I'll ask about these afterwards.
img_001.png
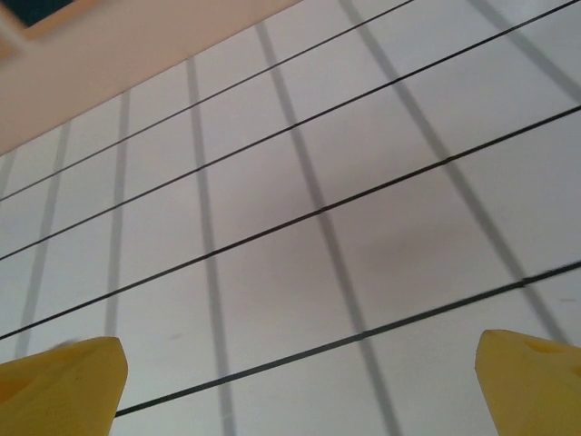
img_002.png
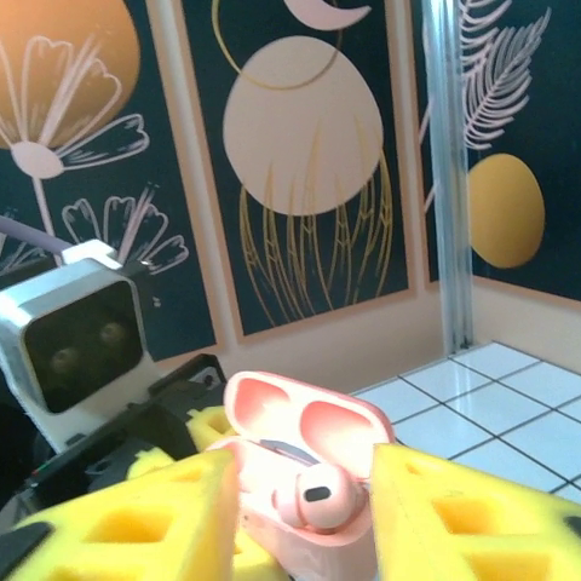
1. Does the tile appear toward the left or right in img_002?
right
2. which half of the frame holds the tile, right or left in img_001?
right
